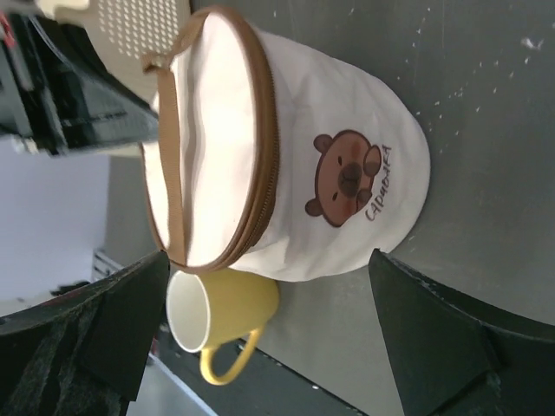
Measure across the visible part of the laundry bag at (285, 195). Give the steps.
True span ≈ 14.4 cm
Edges: (284, 280), (287, 40)
Span in pixels = √((287 - 284)² + (280 - 40)²) = 240 px
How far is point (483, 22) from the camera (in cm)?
24.5
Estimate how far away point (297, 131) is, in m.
0.18
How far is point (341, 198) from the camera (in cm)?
20.6
